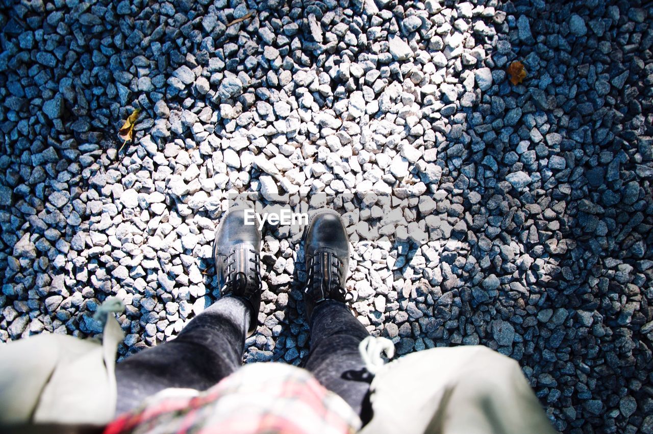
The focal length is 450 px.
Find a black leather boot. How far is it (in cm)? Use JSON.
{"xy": [238, 261], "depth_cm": 93.3}
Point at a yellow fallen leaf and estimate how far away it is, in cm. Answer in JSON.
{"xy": [128, 128], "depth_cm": 98.6}
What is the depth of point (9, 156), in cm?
97.9
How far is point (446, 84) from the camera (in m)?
1.000
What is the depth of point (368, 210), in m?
0.998
